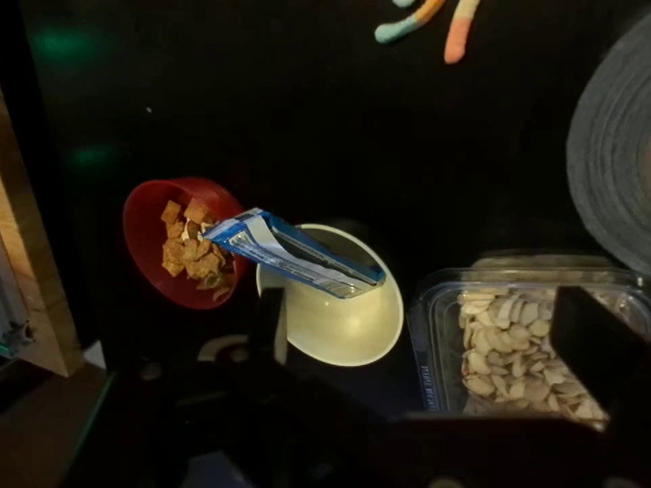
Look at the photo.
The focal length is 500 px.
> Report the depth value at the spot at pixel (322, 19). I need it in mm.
330 mm.
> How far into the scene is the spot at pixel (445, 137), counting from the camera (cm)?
32.8 cm.
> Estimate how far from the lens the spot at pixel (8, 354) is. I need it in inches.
23.4 in.
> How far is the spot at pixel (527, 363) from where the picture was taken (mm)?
320 mm.
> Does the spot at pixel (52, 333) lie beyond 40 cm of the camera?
Yes.
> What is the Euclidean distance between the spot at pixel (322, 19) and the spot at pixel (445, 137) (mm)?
113 mm.
